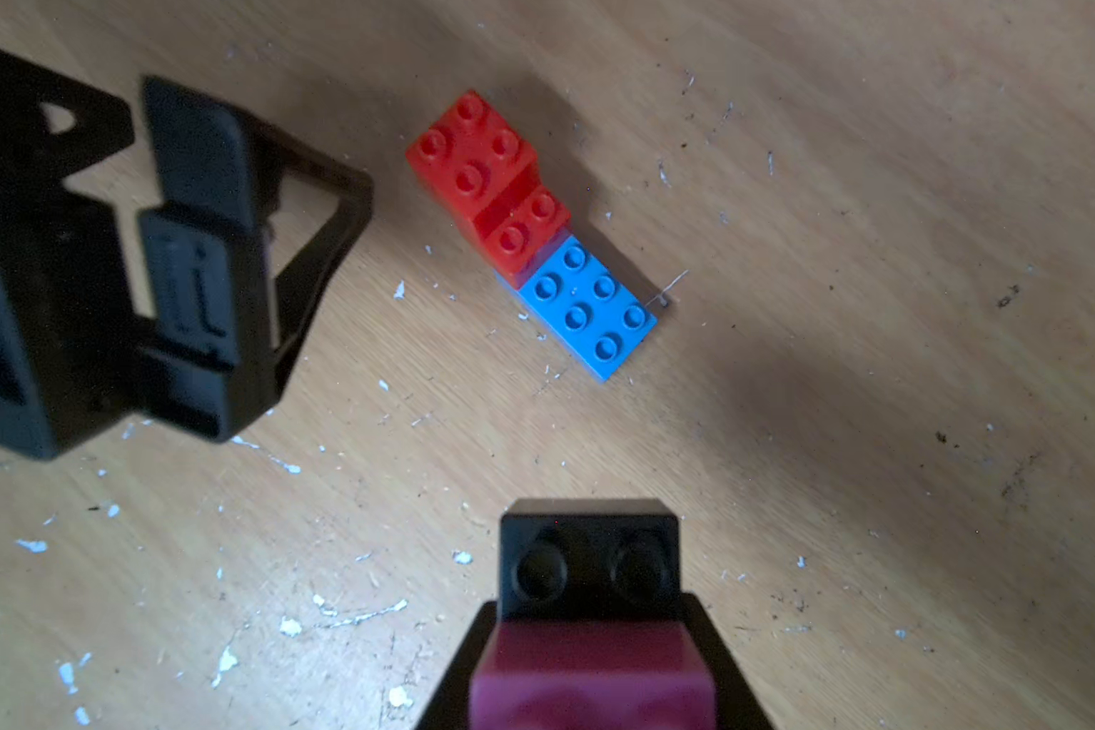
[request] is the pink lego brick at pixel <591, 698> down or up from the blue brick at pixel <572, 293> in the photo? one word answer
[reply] down
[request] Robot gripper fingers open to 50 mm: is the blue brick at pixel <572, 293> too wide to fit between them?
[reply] no
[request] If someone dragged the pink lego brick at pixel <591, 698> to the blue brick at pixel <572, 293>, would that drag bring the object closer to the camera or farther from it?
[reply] farther
